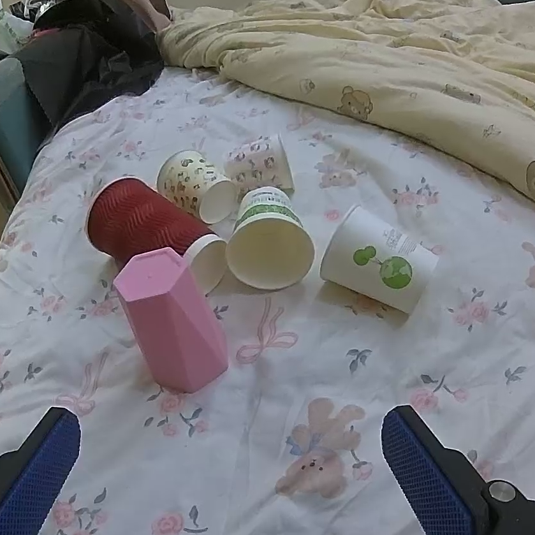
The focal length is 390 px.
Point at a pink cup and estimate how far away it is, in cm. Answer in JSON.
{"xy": [176, 330], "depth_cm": 25.8}
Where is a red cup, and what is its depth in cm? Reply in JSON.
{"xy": [131, 218], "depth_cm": 34.6}
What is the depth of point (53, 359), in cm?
33.5
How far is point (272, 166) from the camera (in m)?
0.409
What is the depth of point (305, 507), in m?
0.215
